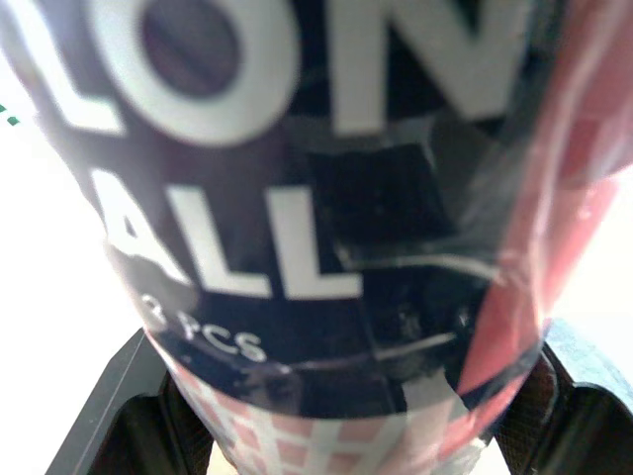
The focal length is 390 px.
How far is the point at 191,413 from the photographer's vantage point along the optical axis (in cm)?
6.6

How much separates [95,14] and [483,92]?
0.03 meters

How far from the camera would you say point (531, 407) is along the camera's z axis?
6.4 cm

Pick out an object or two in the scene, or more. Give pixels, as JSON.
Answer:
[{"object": "tube", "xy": [326, 217]}]

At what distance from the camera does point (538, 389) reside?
0.06m

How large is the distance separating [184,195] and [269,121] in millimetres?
12

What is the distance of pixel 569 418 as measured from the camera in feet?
0.20

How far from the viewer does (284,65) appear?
31 millimetres

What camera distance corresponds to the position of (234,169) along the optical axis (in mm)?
36

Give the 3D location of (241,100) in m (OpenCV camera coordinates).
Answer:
(-0.006, -0.011, 0.033)

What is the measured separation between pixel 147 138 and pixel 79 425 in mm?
46

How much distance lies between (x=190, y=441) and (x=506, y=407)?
54 mm

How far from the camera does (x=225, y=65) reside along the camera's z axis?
32 mm

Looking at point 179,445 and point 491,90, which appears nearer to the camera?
point 491,90

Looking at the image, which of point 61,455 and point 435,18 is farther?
point 61,455

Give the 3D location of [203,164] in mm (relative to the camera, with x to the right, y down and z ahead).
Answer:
(-11, -7, 36)

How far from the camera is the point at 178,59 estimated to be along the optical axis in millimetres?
32
